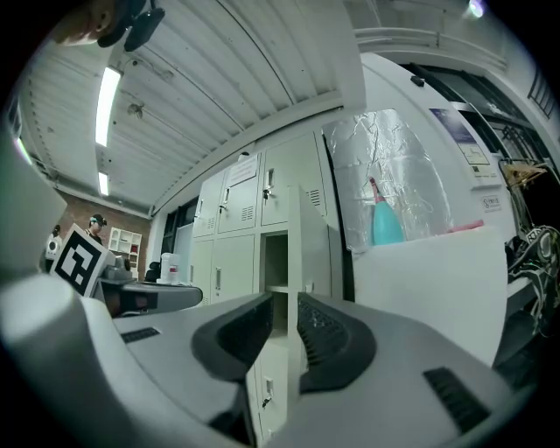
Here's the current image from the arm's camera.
* **sensor-to-teal bottle at (x=387, y=223) distance (cm):** 31.1
* **the teal bottle at (x=387, y=223) ↔ the surface at (x=316, y=188) distance (cm):** 25.7
* **depth of the surface at (x=189, y=229) (cm):** 246.1
* **dist the surface at (x=393, y=231) to the surface at (x=269, y=208) (cm):** 43.2
* **the surface at (x=269, y=208) depth (cm):** 53.5
* **camera-to-surface at (x=179, y=240) distance (cm):** 260.1
* **extra camera distance the surface at (x=316, y=188) compared to the surface at (x=393, y=231) (cm):** 16.2
